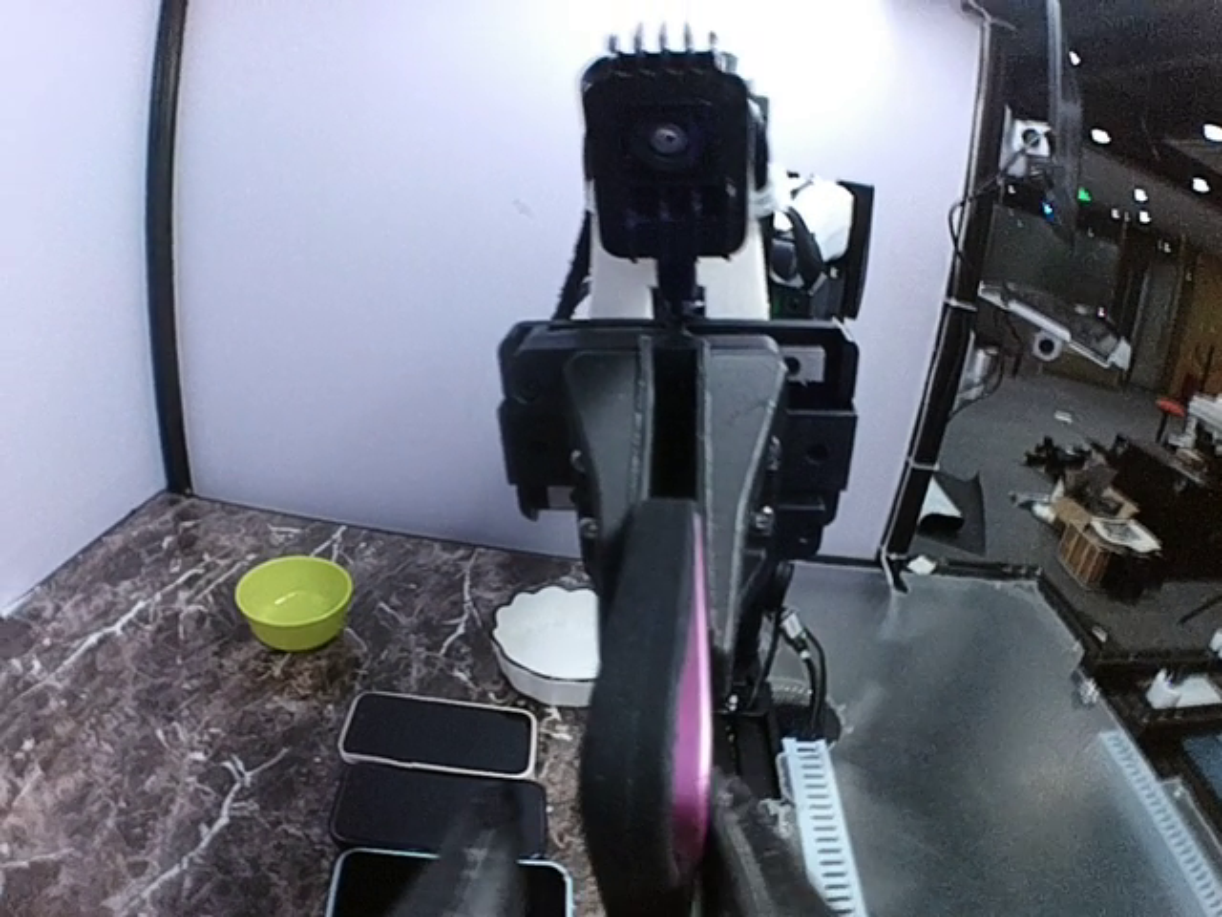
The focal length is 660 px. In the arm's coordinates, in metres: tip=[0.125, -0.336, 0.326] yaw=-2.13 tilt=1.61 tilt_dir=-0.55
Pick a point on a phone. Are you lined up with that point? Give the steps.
Phone: pixel (401, 730)
Going straight down, the gripper lands at: (610, 809)
Offset right in the image ≈ -0.131 m
Offset up in the image ≈ 0.293 m
Image right, in the arm's axes = (cos(yaw), sin(yaw)) = (cos(-2.13), sin(-2.13)) = (-0.531, -0.848)
Image up, in the arm's axes = (-sin(yaw), cos(yaw)) = (0.848, -0.531)
Move = offset right × image right + offset up × image up = -0.131 × (-0.531, -0.848) + 0.293 × (0.848, -0.531) = (0.318, -0.044) m
Target = tip + move = (0.125, -0.336) + (0.318, -0.044) = (0.443, -0.380) m
Length of the move = √(0.318² + (-0.044)²) = 0.321 m
Lined up (within 0.02 m)? 0.321 ≥ 0.02, so no
